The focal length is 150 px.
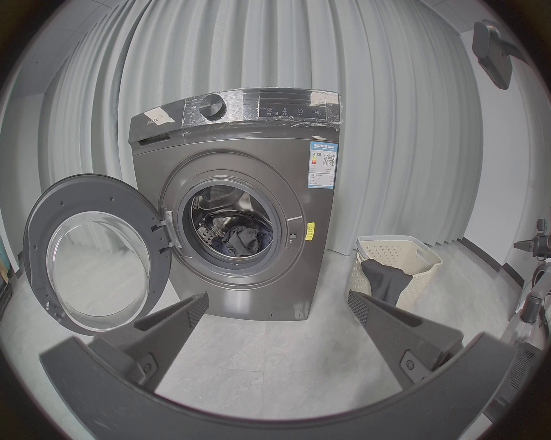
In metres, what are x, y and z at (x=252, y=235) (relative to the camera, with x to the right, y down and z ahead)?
(-0.092, 0.067, 0.597)

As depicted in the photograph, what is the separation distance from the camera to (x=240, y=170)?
0.351m

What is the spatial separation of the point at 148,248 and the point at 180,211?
14.4 cm

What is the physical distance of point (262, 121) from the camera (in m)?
0.289

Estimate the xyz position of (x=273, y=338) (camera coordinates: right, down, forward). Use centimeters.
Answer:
(-0.7, 50.5, 52.5)

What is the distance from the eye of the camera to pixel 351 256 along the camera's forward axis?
1.044m

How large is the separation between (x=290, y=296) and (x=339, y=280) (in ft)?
1.558

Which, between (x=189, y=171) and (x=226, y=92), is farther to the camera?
(x=189, y=171)

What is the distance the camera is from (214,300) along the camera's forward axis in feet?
1.777

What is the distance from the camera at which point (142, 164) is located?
13.16 inches

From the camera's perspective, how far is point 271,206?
0.383 metres

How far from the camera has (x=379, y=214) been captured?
0.899m

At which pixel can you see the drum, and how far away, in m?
[215,200], 0.691 m

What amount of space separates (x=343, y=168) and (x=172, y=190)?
92.2 cm

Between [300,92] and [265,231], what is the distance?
0.575m

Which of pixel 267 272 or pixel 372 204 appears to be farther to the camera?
pixel 372 204

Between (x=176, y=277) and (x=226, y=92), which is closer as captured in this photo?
(x=226, y=92)

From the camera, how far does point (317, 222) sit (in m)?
0.391
